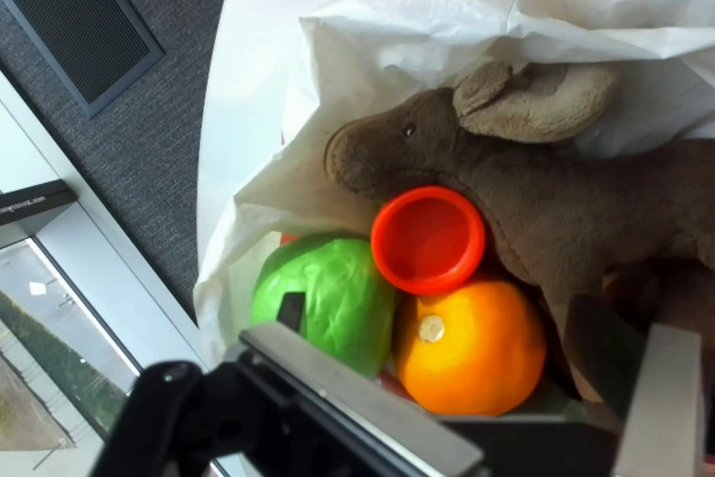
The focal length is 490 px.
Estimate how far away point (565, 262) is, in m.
0.203
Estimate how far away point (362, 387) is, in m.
0.092
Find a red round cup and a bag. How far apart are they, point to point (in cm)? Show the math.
Red round cup: pixel (429, 240), depth ≈ 22.2 cm
Bag: pixel (377, 53), depth ≈ 20.4 cm
Offset in the image plane ≈ 8.2 cm
Depth offset = 22.2 - 20.4 = 1.8 cm
Total distance = sqrt(offset in the image plane^2 + depth offset^2) = sqrt(8.2^2 + 1.8^2) = 8.4 cm
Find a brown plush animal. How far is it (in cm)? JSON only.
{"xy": [549, 199], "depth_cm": 20.2}
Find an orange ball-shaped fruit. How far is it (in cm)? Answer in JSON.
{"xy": [473, 352], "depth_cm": 21.9}
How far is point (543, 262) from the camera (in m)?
0.208
